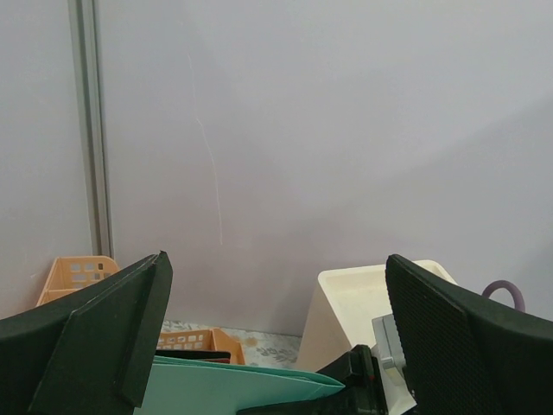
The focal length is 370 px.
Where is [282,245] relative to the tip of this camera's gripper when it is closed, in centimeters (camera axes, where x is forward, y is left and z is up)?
(61.4, -1.2, -5.9)

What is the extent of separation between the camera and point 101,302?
0.307 feet

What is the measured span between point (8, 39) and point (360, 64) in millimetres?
483

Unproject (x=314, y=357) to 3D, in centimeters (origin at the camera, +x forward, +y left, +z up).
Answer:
(64.4, -6.6, -26.2)

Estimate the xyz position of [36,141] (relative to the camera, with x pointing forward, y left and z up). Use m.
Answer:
(0.514, 0.331, 0.091)

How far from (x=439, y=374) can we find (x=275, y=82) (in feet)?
1.905

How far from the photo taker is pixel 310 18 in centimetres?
57.5

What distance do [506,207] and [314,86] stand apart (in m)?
0.452

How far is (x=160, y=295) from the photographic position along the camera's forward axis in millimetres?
136

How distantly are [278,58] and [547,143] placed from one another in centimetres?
50.7

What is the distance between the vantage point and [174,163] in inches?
26.97

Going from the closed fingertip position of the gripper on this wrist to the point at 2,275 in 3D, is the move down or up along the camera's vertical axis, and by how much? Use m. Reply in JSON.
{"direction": "down", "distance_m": 0.066}

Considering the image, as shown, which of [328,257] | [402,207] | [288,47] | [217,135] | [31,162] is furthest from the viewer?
[328,257]

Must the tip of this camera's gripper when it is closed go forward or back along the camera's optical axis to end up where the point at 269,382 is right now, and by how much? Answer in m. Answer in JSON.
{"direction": "forward", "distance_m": 0.148}

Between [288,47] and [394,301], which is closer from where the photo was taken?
[394,301]

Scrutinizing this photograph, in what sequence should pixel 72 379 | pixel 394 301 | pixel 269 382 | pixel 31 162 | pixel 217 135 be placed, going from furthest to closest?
1. pixel 217 135
2. pixel 31 162
3. pixel 269 382
4. pixel 394 301
5. pixel 72 379

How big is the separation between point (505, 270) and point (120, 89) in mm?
840

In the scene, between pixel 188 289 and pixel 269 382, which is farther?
pixel 188 289

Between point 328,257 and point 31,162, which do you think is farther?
point 328,257

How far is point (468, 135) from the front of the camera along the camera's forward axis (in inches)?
25.83

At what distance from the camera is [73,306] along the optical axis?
0.291 feet

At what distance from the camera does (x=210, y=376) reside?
283 millimetres

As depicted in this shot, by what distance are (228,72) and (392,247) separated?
1.532 ft

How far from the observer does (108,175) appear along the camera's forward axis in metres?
0.697

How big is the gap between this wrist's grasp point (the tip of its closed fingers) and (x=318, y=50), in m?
0.527

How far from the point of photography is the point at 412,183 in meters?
0.699

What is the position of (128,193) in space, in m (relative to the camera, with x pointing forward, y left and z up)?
(0.713, 0.283, 0.027)
